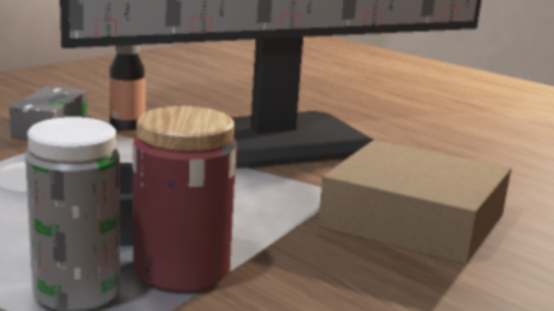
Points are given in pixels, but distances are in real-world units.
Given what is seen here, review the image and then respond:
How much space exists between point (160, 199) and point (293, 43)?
1.483ft

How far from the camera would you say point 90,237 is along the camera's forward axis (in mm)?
633

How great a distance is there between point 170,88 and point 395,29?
380mm

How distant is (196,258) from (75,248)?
106mm

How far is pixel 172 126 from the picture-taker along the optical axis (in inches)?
26.34

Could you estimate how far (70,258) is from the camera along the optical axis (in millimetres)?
633

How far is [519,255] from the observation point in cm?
82.3

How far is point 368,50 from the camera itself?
1661mm

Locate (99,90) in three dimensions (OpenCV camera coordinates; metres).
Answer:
(-0.274, -0.101, 1.289)

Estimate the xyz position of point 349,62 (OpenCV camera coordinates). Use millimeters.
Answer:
(129, -166, 1555)

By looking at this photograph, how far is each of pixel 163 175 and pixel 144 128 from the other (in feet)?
0.133

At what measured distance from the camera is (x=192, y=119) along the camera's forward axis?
2.269 ft

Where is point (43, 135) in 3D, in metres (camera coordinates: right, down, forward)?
(-0.175, -0.015, 0.619)

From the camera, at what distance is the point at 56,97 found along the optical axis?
108.4 cm

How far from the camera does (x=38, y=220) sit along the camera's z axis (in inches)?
24.79

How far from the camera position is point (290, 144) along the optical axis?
1.057 metres
